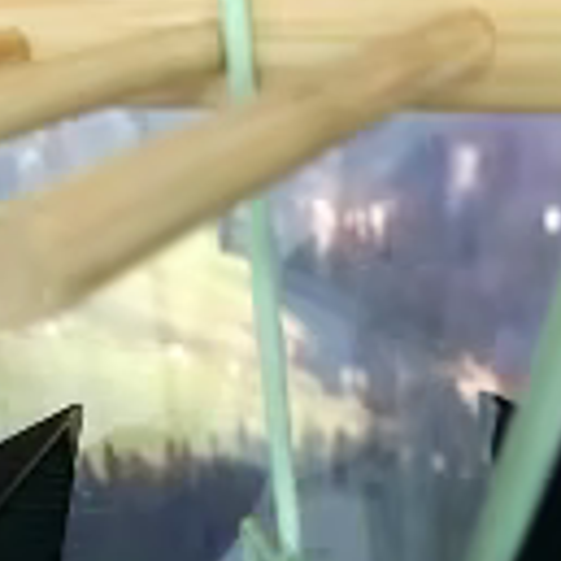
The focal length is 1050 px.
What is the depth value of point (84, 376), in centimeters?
21.2 cm
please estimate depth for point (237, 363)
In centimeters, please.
19.4 cm
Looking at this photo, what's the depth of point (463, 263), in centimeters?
16.4 cm
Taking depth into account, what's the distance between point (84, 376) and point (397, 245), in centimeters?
7.7 cm
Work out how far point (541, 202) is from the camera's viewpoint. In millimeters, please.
155 mm
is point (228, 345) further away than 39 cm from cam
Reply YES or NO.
NO
